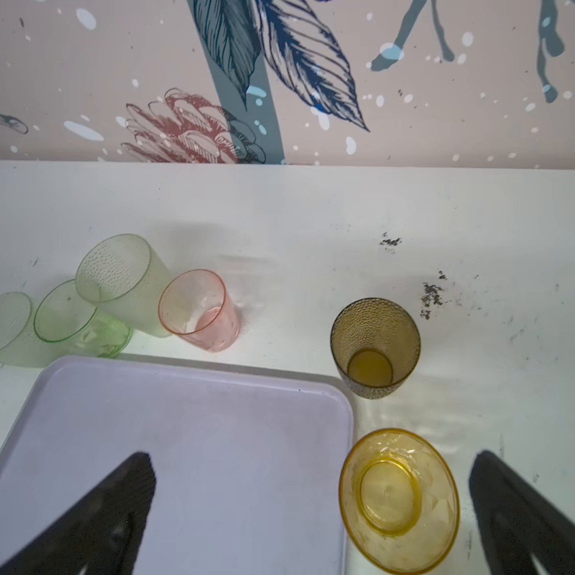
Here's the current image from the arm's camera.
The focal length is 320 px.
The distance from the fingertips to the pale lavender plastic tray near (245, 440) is 0.28 metres.
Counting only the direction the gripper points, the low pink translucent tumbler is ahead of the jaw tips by 0.29 metres.
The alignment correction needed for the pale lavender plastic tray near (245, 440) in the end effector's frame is 0.07 metres left and 0.20 metres down.
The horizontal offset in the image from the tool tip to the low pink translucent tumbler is 0.14 metres left.
